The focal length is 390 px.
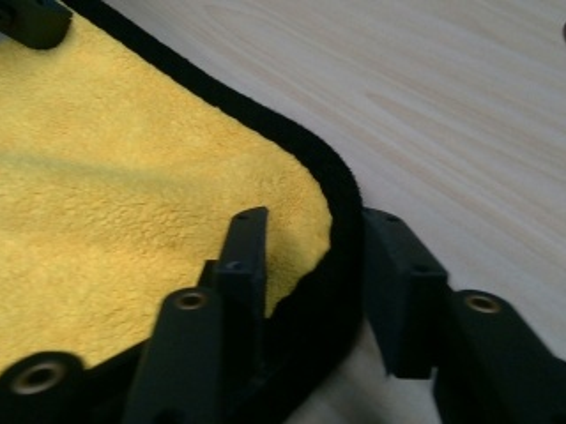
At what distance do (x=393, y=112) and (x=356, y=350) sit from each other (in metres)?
0.10

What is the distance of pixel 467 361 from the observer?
56 mm

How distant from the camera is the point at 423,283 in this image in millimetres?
66

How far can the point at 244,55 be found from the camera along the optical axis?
171 millimetres

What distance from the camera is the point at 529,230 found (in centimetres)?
11.8

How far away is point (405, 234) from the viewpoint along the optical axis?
0.08m

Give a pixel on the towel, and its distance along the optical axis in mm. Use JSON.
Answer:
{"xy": [76, 177], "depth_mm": 106}

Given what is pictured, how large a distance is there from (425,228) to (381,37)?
0.321 ft

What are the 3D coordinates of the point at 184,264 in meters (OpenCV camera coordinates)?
(-0.023, 0.012, 0.091)

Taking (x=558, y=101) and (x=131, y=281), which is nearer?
(x=131, y=281)

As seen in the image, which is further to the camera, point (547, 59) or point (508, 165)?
point (547, 59)

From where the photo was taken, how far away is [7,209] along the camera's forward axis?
9.8 centimetres

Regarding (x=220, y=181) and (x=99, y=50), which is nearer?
(x=220, y=181)

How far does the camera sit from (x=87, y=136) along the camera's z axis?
0.421 feet

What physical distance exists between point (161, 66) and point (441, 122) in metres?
0.11

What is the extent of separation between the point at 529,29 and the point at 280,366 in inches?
7.18

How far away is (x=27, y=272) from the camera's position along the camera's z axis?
0.304 feet

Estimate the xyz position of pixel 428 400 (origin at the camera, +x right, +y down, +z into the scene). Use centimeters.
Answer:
(3.6, 4.6, 9.4)
